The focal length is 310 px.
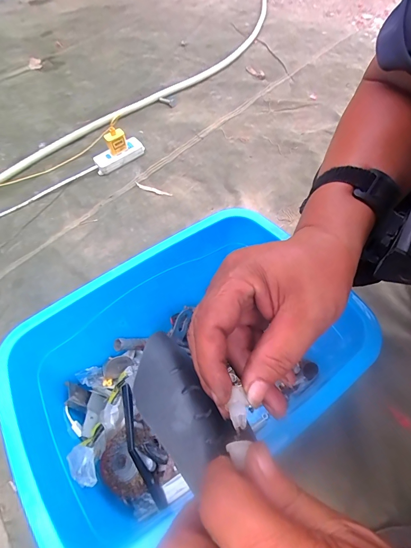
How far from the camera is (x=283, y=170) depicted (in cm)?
80.0

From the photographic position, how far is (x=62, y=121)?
99.5 centimetres

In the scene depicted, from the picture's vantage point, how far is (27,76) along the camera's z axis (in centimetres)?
114.5

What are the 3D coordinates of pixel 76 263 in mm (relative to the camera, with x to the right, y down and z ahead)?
(-287, -24, 682)

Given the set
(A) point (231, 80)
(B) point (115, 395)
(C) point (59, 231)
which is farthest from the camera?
(A) point (231, 80)

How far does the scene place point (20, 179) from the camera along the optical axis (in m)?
0.831

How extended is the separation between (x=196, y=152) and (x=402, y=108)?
25.88 inches

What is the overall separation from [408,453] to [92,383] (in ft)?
1.547

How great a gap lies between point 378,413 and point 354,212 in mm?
396

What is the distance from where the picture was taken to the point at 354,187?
0.236 metres

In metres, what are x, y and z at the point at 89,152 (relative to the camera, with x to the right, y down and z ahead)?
(-0.334, -0.351, 0.886)

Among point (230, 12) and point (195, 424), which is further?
point (230, 12)

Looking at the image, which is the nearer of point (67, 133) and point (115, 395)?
point (115, 395)

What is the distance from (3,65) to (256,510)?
165.2 centimetres

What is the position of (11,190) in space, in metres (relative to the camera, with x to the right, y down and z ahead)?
(-0.514, -0.221, 0.812)

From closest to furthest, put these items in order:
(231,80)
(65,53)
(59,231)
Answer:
(59,231), (231,80), (65,53)

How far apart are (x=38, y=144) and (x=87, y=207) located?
0.336 metres

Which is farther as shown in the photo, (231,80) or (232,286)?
(231,80)

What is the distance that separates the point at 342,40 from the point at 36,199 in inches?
47.47

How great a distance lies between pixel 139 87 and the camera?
1.080 m

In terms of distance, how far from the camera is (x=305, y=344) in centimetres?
18.2

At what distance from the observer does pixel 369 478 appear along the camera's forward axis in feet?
1.428

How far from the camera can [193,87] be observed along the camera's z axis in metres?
1.020
